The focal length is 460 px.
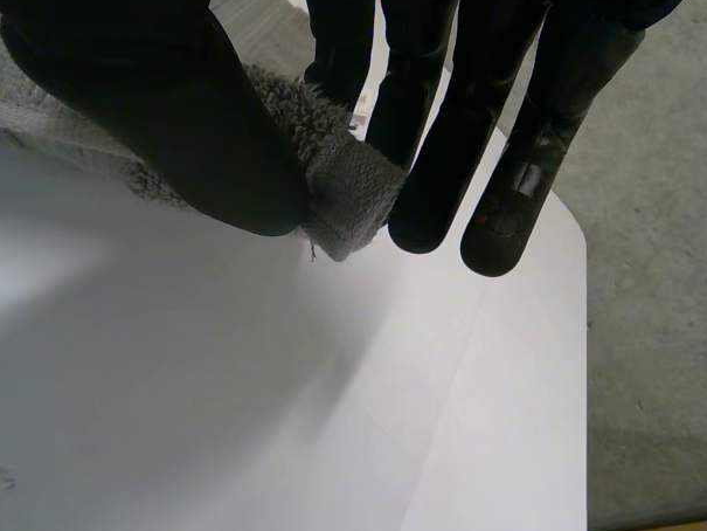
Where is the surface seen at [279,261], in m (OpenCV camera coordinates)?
(-0.036, -0.002, 0.223)

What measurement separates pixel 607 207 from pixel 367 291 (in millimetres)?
528

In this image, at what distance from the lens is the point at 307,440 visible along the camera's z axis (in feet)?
0.606

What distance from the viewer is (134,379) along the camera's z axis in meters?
0.152

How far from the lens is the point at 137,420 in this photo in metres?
0.147

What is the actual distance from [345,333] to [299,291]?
3.1 centimetres

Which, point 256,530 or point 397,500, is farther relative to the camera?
point 397,500

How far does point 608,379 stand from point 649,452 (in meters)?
0.167

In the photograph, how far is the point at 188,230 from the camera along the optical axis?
0.198 metres

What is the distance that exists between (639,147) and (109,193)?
0.633 metres

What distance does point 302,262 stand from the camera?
0.764 feet

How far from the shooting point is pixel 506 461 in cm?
27.0

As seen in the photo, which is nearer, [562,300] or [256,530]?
[256,530]

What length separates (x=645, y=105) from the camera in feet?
1.864

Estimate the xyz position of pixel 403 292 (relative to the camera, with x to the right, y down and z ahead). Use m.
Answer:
(0.030, 0.016, 0.276)

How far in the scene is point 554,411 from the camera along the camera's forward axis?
33.9cm

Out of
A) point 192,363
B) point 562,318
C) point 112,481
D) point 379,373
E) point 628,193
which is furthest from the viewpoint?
point 628,193

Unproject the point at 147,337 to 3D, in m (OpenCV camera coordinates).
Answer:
(-0.073, 0.025, 0.162)

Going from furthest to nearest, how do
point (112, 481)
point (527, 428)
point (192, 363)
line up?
1. point (527, 428)
2. point (192, 363)
3. point (112, 481)

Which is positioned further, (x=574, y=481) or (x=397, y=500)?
(x=574, y=481)

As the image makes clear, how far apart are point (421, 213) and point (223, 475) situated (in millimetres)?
110

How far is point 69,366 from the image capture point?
0.141m

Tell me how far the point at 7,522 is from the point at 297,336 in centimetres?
11.5
